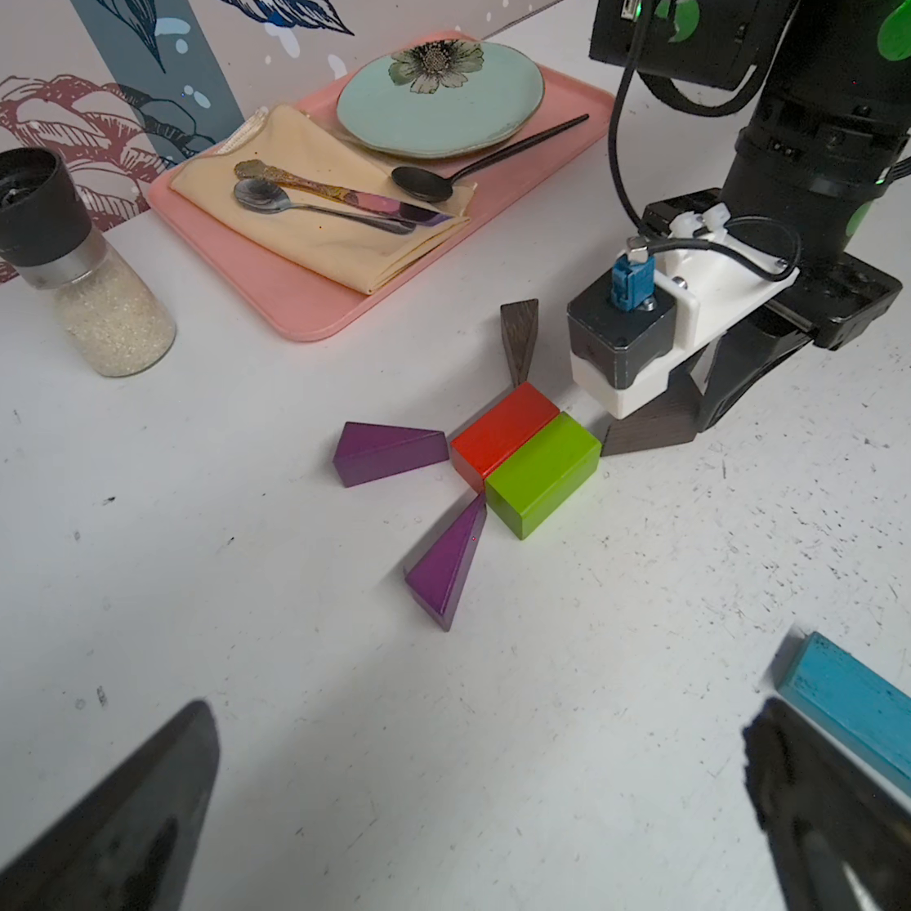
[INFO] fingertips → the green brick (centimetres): 21
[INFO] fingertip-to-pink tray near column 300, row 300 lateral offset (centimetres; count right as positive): -13
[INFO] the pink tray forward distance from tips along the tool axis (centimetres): 34
